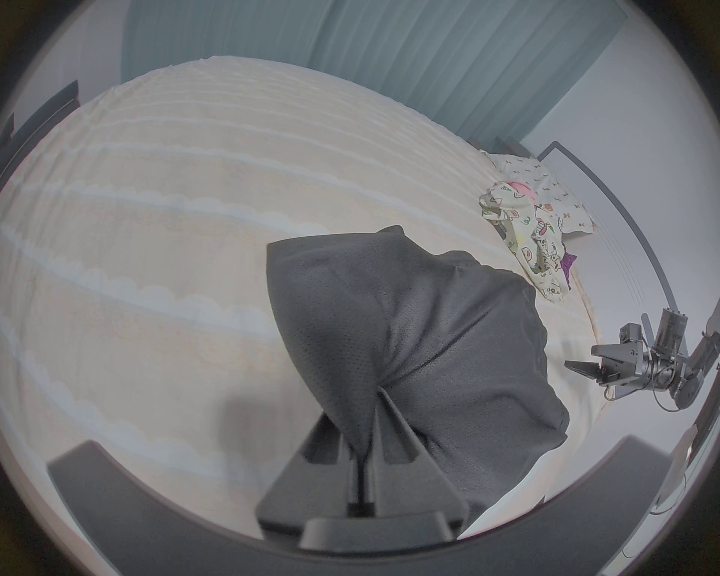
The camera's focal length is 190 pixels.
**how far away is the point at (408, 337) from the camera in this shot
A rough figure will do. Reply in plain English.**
The point at (408, 337) sits about 13 cm away.

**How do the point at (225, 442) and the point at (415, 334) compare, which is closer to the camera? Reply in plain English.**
Should be the point at (225, 442).

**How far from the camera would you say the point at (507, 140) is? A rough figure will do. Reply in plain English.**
108 cm or so.

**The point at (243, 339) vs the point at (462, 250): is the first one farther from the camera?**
No

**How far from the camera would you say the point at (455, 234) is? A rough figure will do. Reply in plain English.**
That's 23 cm.

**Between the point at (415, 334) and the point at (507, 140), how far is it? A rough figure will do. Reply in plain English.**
approx 193 cm

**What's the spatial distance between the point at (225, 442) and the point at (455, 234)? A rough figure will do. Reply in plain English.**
approx 29 cm

